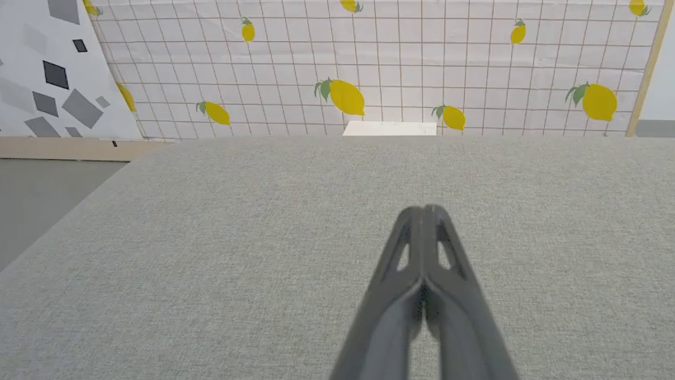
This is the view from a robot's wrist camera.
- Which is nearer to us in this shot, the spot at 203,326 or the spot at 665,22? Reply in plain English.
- It looks like the spot at 203,326 is nearer.
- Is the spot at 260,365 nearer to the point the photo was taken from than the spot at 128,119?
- Yes
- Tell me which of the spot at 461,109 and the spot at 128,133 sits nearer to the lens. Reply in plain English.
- the spot at 461,109
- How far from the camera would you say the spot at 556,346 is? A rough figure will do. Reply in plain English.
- I'd say 209mm.
